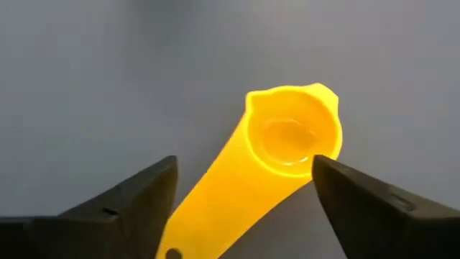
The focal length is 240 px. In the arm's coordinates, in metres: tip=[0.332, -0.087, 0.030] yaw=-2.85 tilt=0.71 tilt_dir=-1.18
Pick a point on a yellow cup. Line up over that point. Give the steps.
Yellow cup: at (288, 130)
Where the gripper would land: (253, 175)
Error right in the picture ≈ 0.022 m
Error up in the picture ≈ 0.028 m
Picture right, in the arm's axes = (cos(yaw), sin(yaw)) = (cos(-2.85), sin(-2.85)) = (-0.958, -0.287)
Picture up, in the arm's axes = (-sin(yaw), cos(yaw)) = (0.287, -0.958)
Move = error right * picture right + error up * picture up = 0.022 * (-0.958, -0.287) + 0.028 * (0.287, -0.958) = (-0.013, -0.033) m
Target = tip + move = (0.332, -0.087) + (-0.013, -0.033) = (0.319, -0.120) m
Length of the move = sqrt((-0.013)^2 + (-0.033)^2) = 0.035 m
Lined up before the move (within 0.02 m)? 0.035 >= 0.02, so no
